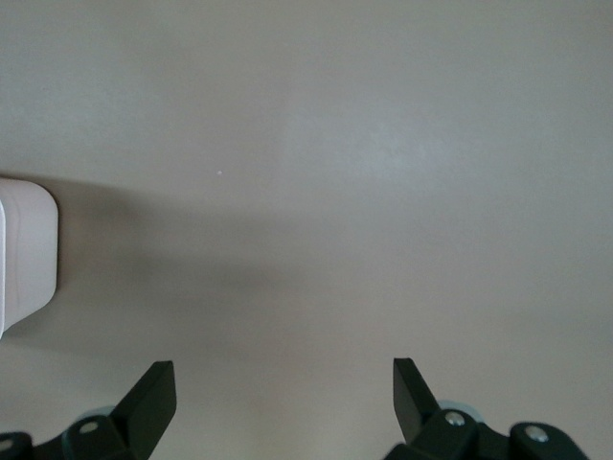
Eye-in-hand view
box pixel: (x=27, y=254)
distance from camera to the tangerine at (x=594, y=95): Tangerine not visible
estimated depth of point (x=425, y=277): 559 millimeters
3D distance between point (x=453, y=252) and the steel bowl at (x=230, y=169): Not found
